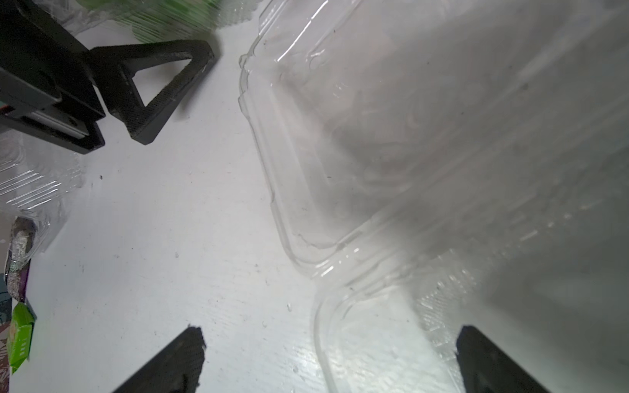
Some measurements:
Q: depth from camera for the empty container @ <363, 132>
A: 13.6 centimeters
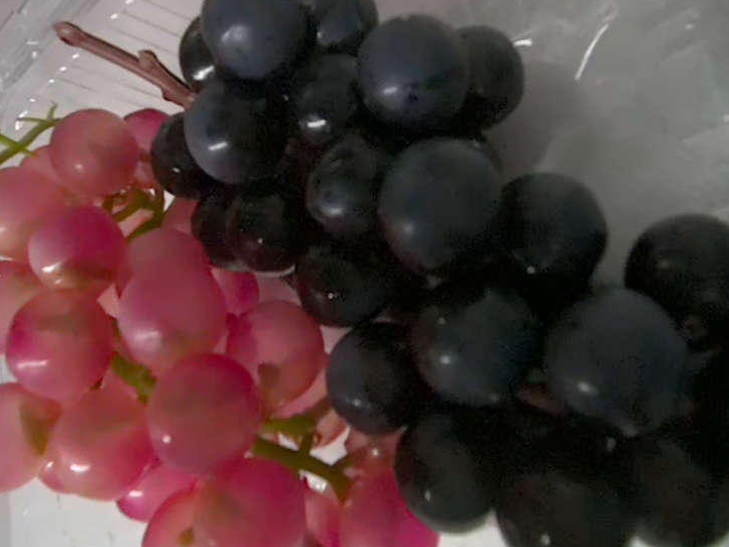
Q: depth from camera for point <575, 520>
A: 9.3 centimeters
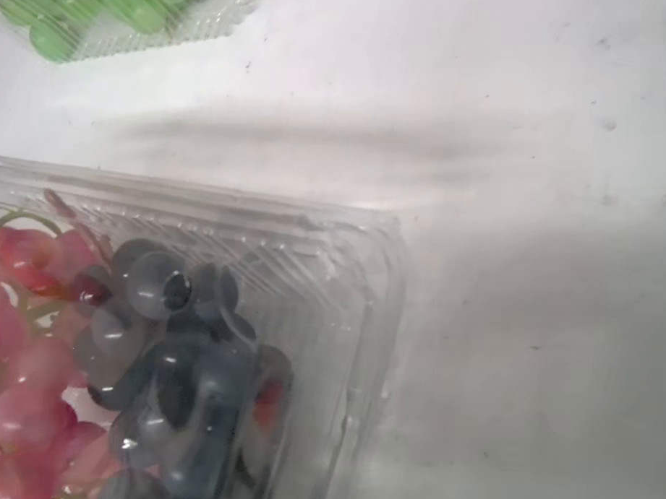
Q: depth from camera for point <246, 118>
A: 21.7 centimeters
